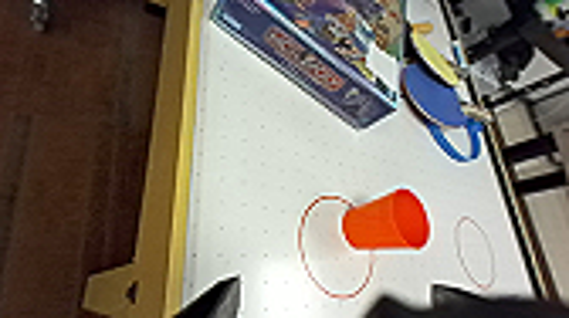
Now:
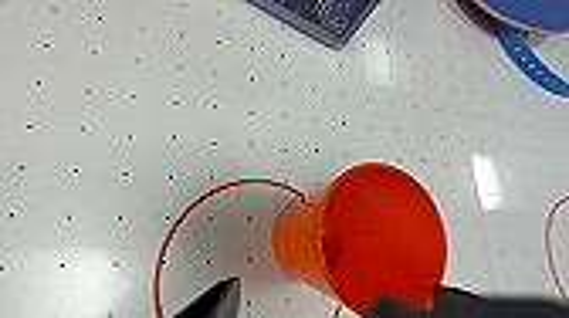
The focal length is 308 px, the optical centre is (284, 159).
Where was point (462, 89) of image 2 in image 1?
[413, 155]
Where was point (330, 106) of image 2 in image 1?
[358, 160]
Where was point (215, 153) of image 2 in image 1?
[314, 181]
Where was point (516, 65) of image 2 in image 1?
[437, 144]
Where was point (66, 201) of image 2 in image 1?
[261, 200]
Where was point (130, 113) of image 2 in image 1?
[280, 158]
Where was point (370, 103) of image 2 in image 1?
[375, 160]
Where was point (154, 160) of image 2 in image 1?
[292, 183]
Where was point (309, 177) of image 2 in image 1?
[355, 197]
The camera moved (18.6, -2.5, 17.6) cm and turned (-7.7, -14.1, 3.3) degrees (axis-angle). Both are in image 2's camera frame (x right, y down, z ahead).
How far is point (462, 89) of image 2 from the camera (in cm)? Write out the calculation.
Same point in image 1: (413, 155)
Lens distortion: small
With the camera's turn undone = (413, 155) rotated by (7.7, 14.1, -3.3) degrees = (516, 98)
Shift in x = 516 − 462 = 54 px
Pixels from centre = 516 − 284 = 232 px
Depth = (focal length × move right − pixels from centre × move ahead) ÷ shift = (308 × 18.6 − 232 × 17.6) ÷ 54 = (5728.8 − 4083.2) ÷ 54 = 1645.6 ÷ 54 = 30.5 cm
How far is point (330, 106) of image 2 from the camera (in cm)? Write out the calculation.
Same point in image 1: (358, 160)
Lens distortion: small
With the camera's turn undone = (358, 160) rotated by (7.7, 14.1, -3.3) degrees = (445, 109)
Shift in x = 445 − 330 = 115 px
Pixels from centre = 445 − 284 = 161 px
Depth = (focal length × move right − pixels from centre × move ahead) ÷ shift = (308 × 18.6 − 161 × 17.6) ÷ 115 = (5728.8 − 2833.6) ÷ 115 = 2895.2 ÷ 115 = 25.2 cm
